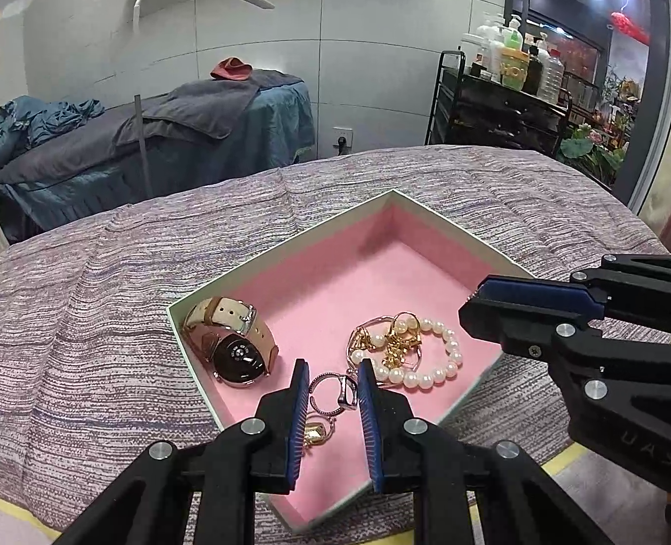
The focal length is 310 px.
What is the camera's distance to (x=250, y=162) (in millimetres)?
784

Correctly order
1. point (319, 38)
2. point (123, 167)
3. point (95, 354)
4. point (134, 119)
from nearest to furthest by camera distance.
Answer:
point (95, 354) → point (134, 119) → point (123, 167) → point (319, 38)

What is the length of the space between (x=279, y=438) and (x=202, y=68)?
62.33 inches

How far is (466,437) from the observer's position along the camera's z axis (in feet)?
0.491

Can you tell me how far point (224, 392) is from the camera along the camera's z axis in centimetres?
17.6

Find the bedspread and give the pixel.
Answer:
(59, 341)

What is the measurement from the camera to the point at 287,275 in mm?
222

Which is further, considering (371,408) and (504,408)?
(504,408)

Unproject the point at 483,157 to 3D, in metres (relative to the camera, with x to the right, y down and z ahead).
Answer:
(0.230, -0.182, 0.414)

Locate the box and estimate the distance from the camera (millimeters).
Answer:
[283, 261], 214 millimeters

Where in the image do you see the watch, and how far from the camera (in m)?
(233, 343), 0.193 m

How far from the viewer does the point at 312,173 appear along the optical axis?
37.8cm

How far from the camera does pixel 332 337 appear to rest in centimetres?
20.8

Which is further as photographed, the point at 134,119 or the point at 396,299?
the point at 134,119

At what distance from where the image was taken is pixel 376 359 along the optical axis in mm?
192

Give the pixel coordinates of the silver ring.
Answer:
[335,393]

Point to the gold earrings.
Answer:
[315, 433]

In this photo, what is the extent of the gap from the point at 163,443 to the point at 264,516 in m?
0.102

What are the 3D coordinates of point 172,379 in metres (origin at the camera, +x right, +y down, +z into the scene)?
(-0.112, 0.072, 0.179)

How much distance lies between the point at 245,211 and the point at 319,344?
18.7 cm

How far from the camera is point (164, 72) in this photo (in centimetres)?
112.7

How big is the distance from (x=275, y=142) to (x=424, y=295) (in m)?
0.723
